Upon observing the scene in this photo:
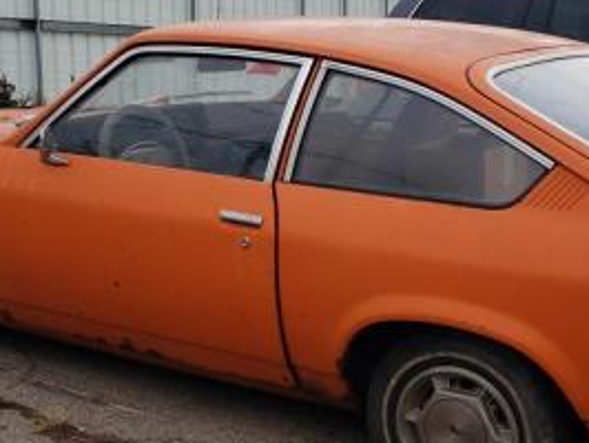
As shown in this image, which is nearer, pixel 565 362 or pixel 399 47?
pixel 565 362

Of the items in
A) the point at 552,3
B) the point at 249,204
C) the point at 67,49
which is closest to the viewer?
the point at 249,204

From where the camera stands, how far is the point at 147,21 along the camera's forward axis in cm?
1537

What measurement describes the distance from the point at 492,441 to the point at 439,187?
0.81 m

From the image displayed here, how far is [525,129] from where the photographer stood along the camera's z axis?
10.5 feet

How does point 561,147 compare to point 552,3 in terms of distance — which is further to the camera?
point 552,3

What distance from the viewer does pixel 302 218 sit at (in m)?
3.45

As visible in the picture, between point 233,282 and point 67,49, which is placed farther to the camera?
point 67,49

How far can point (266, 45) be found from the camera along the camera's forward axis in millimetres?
3813

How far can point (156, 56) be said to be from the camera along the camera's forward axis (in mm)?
4097

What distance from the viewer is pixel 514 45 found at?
385cm

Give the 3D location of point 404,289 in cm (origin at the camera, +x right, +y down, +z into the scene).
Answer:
(34, 21, 324)

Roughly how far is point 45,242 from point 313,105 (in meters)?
1.22

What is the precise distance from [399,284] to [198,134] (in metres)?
1.05

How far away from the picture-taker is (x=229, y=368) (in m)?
3.81

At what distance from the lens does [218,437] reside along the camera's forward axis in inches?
154

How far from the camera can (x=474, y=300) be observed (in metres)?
3.13

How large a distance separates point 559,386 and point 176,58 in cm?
192

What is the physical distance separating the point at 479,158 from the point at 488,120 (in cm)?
12

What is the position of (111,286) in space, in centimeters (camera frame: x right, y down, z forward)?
(-68, 25, 394)

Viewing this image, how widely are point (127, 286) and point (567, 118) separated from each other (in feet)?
5.49

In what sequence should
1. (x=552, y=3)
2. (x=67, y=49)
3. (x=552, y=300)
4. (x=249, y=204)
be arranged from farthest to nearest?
1. (x=67, y=49)
2. (x=552, y=3)
3. (x=249, y=204)
4. (x=552, y=300)

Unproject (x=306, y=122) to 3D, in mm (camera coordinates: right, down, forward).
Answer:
(42, -329, 3601)
